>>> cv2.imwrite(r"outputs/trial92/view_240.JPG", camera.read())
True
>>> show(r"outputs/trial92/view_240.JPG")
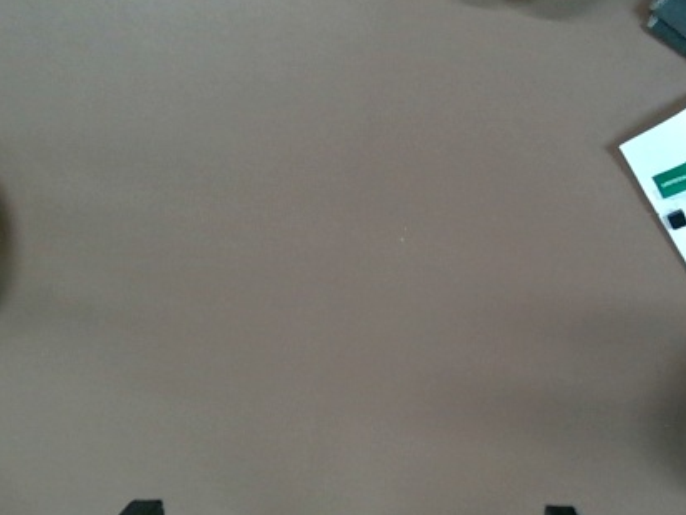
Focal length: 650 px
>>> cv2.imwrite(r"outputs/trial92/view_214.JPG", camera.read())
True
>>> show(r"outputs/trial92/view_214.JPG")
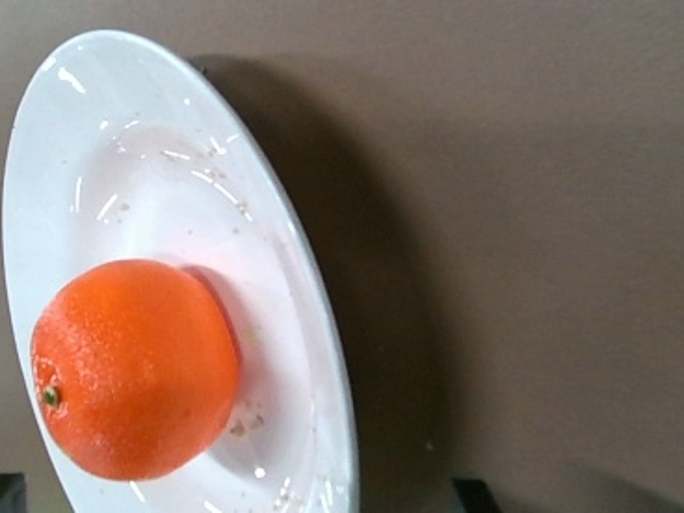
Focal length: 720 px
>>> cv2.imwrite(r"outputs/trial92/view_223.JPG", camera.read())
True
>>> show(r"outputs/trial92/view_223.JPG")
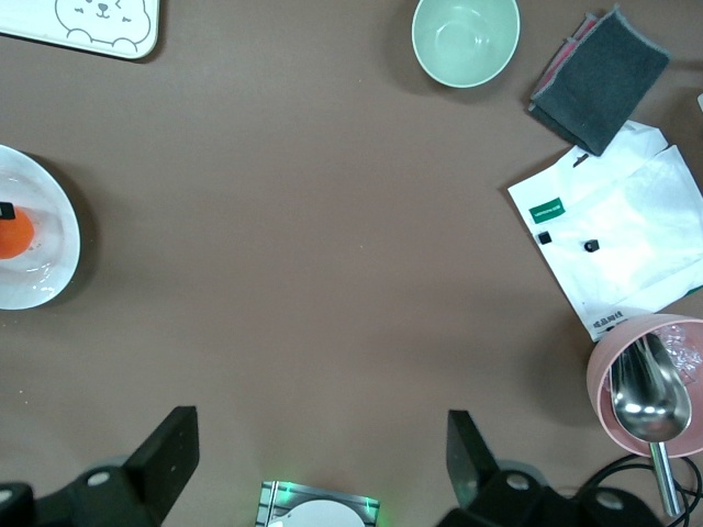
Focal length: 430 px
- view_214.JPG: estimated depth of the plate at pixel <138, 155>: 260 mm.
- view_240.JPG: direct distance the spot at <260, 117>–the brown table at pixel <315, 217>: 100 mm.
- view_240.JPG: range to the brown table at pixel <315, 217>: 597 mm.
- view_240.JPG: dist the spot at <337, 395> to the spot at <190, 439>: 158 mm.
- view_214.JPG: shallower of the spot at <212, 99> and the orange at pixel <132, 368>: The spot at <212, 99>.
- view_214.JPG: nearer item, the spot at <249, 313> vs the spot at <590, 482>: The spot at <590, 482>.
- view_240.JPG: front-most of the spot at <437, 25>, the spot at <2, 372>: The spot at <437, 25>.
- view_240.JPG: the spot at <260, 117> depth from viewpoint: 582 mm.
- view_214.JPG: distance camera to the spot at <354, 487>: 174 mm.
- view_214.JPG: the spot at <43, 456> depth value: 442 mm.
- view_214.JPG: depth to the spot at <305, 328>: 198 mm.
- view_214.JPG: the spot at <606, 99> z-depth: 151 mm.
